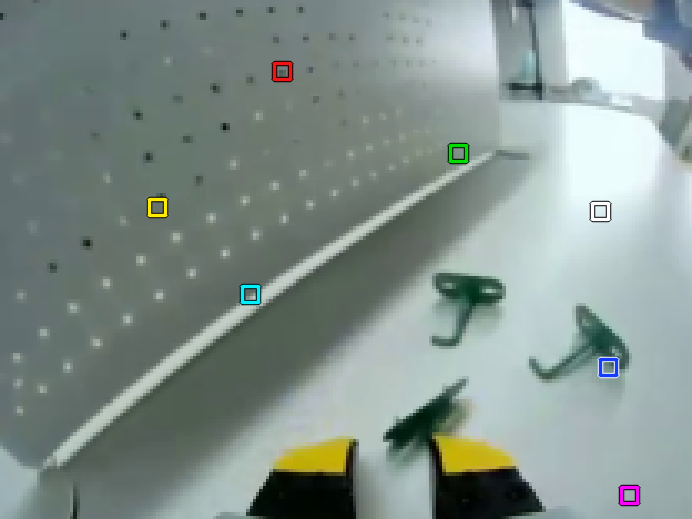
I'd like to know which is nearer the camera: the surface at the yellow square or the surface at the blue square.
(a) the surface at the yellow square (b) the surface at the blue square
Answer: (b) the surface at the blue square
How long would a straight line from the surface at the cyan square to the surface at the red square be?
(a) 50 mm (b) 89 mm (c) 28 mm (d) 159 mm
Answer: (d) 159 mm
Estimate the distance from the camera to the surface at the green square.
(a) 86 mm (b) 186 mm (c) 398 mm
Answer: (c) 398 mm
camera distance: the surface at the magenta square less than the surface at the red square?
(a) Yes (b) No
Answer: (a) Yes
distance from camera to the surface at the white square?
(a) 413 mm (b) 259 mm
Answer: (b) 259 mm
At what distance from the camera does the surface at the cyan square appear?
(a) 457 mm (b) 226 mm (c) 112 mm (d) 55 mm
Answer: (b) 226 mm
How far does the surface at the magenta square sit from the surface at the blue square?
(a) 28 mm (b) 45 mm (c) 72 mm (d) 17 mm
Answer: (c) 72 mm
